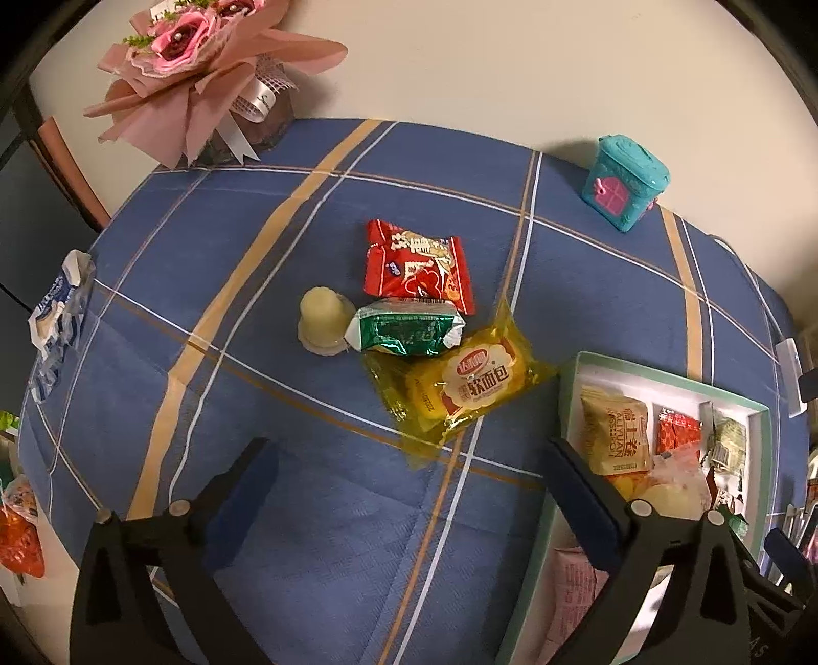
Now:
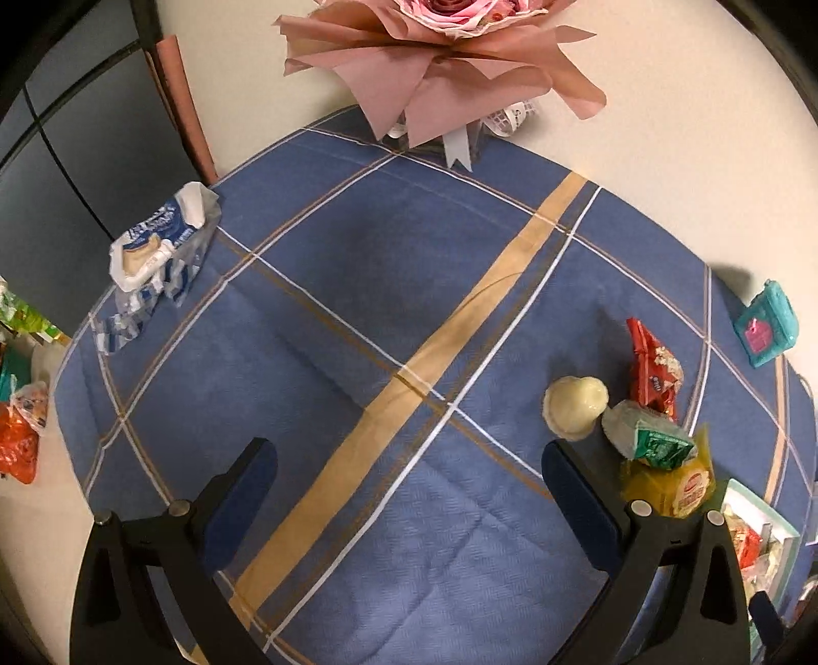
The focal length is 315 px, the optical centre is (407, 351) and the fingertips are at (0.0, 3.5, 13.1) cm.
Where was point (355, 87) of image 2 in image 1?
[135, 142]
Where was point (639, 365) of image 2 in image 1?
[374, 258]
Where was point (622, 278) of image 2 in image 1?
[398, 191]
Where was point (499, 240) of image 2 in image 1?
[273, 207]
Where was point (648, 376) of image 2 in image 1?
[384, 265]
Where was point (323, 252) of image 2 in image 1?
[154, 272]
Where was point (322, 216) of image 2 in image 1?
[154, 243]
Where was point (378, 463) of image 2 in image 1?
[179, 413]
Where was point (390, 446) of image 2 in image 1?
[186, 397]
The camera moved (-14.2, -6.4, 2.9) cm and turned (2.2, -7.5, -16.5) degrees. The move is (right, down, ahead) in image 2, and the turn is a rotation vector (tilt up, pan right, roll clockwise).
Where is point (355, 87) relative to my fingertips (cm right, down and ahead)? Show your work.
Match in image 1: (135, 142)
Lens distortion: too large to triangulate
Estimated depth ≈ 18.4 cm
Right of the camera ≈ -4.2 cm
Down from the camera ≈ -21.2 cm
From the fingertips = (right, down, depth) − fingertips = (-4.2, -21.2, 18.4) − (0.0, 3.5, 13.1) = (-4.2, -24.7, 5.3) cm
Would the fingertips close on that exact spot? no
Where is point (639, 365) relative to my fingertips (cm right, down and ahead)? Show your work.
Match in image 1: (374, 258)
Lens distortion: too large to triangulate
Estimated depth ≈ 17.5 cm
Right of the camera ≈ 16.1 cm
Down from the camera ≈ 1.0 cm
From the fingertips = (right, down, depth) − fingertips = (16.1, 1.0, 17.5) − (0.0, 3.5, 13.1) = (16.1, -2.5, 4.4) cm
Would the fingertips close on that exact spot? no
